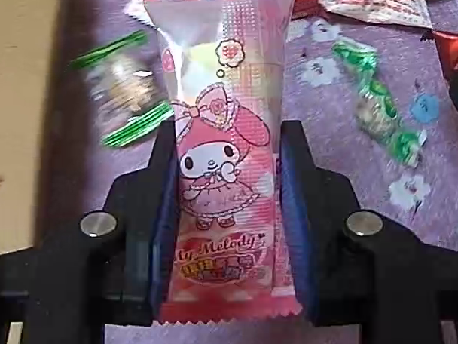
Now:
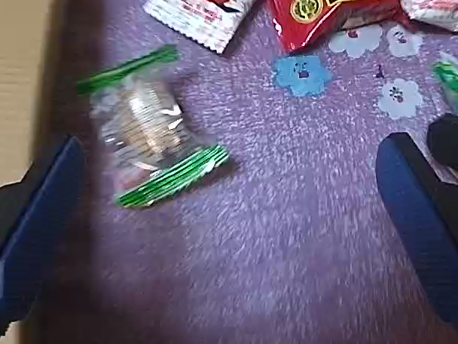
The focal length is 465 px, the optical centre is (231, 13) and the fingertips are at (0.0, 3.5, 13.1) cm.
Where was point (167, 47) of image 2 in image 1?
[142, 33]
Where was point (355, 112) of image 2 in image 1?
[285, 80]
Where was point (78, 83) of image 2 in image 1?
[74, 61]
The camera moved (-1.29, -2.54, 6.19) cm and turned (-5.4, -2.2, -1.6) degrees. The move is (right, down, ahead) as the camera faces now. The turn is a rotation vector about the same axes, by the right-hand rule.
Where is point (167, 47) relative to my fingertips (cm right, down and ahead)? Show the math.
Match in image 1: (142, 33)
Lens distortion: small
Corrected for the turn = (142, 33) rotated by (5.4, 2.2, 1.6) degrees = (160, -13)
Shift in y = -13 - 47 = -60 px
Pixels from centre = -13 - 13 = -26 px
Depth = (focal length · move down - pixels from centre · move ahead) / shift = (465 · (-2.54) - (-26) · 6.19) / (-60) = (-1181.1 - (-160.94)) / (-60) = -1020.16 / (-60) = 17.0 cm
Right of the camera = (x - centre x) · depth / focal length = (167 - 231) · 17.0 / 465 = -2.3 cm
Down from the camera = (y - centre y) · depth / focal length = (47 - 13) · 17.0 / 465 = 1.2 cm
From the fingertips = (right, down, depth) - fingertips = (-2.3, 1.2, 17.0) - (0.0, 3.5, 13.1) = (-2.3, -2.3, 3.9) cm
Between the fingers? no
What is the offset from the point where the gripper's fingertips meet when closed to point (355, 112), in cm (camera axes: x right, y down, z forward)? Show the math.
Match in image 1: (285, 80)
Lens distortion: small
Corrected for the turn = (285, 80) rotated by (5.4, 2.2, 1.6) degrees = (301, 38)
Shift in y = 38 - 112 = -74 px
Pixels from centre = 38 - 13 = 25 px
Depth = (focal length · move down - pixels from centre · move ahead) / shift = (465 · (-2.54) - 25 · 6.19) / (-74) = (-1181.1 - 154.75) / (-74) = -1335.85 / (-74) = 18.1 cm
Right of the camera ≈ 5.0 cm
Down from the camera ≈ 4.0 cm
From the fingertips = (right, down, depth) - fingertips = (5.0, 4.0, 18.1) - (0.0, 3.5, 13.1) = (5.0, 0.5, 5.0) cm
Between the fingers? no
